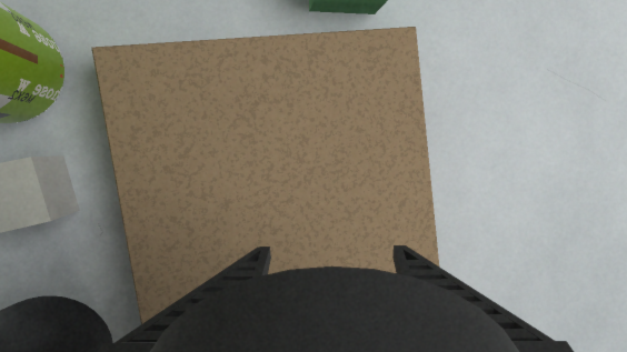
> Find the depth of the cube near x=20, y=194. Measure in cm. Leave out the unit.
16.4
> Find the depth of the box near x=267, y=154. Measure in cm. Leave out the unit.
18.6
> Find the depth of the point at x=553, y=250. Measure in cm. Leave out the unit.
25.1
